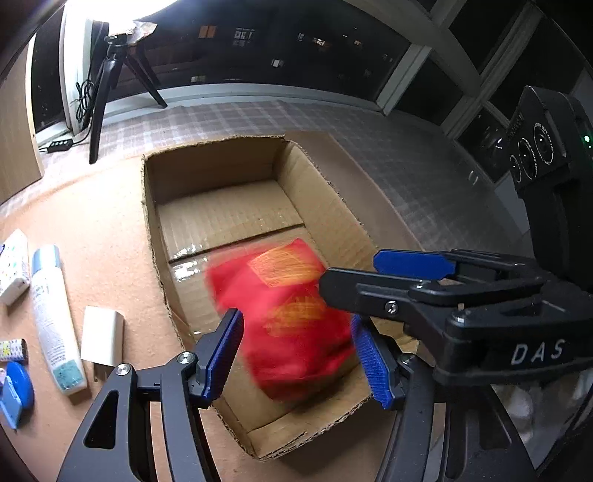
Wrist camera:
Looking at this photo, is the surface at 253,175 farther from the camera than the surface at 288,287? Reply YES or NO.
YES
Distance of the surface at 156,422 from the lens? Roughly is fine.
0.11m.
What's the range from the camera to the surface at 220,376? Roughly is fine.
Maybe 0.08m.
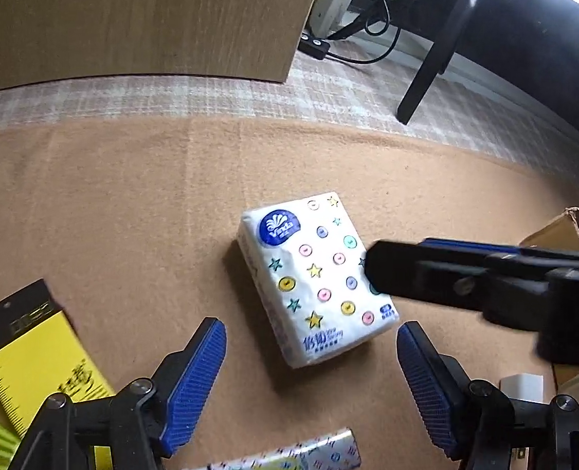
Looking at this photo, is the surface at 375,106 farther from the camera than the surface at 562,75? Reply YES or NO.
NO
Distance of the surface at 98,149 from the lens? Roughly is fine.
0.16m.
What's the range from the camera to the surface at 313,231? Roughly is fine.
Maybe 0.14m.
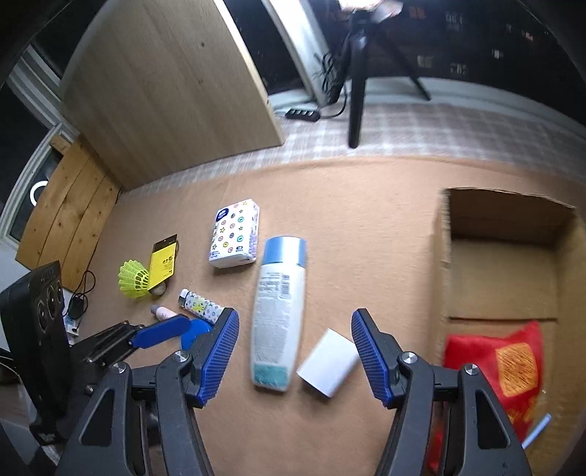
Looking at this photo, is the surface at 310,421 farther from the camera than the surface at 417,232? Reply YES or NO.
NO
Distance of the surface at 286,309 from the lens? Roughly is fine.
0.18m.
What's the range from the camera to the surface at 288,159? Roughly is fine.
Maybe 0.30m.
